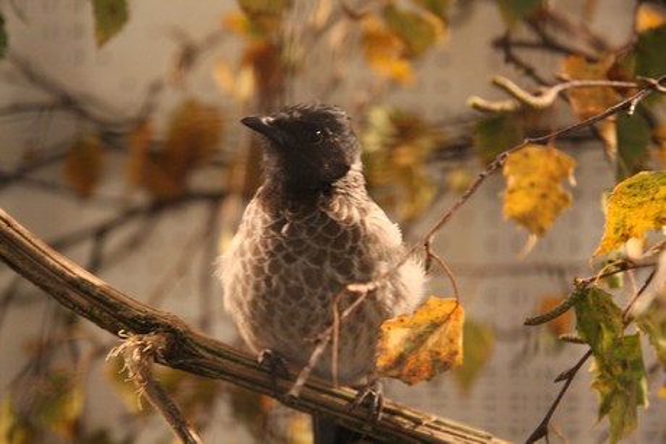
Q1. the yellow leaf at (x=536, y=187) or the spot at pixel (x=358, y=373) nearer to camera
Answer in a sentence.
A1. Between the yellow leaf at (x=536, y=187) and the spot at pixel (x=358, y=373), the one closer to the camera is the yellow leaf at (x=536, y=187).

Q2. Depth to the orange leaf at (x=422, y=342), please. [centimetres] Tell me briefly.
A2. The depth of the orange leaf at (x=422, y=342) is 53.7 centimetres.

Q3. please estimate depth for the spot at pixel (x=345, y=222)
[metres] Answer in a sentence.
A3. The estimated depth of the spot at pixel (x=345, y=222) from the camera is 0.720 metres.

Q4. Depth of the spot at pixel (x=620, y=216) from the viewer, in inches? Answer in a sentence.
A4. The camera is separated from the spot at pixel (x=620, y=216) by 20.0 inches.

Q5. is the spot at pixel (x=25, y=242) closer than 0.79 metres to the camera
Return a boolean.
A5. True

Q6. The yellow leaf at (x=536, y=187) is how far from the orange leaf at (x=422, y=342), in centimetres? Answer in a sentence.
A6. The distance of the orange leaf at (x=422, y=342) from the yellow leaf at (x=536, y=187) is about 10.0 centimetres.

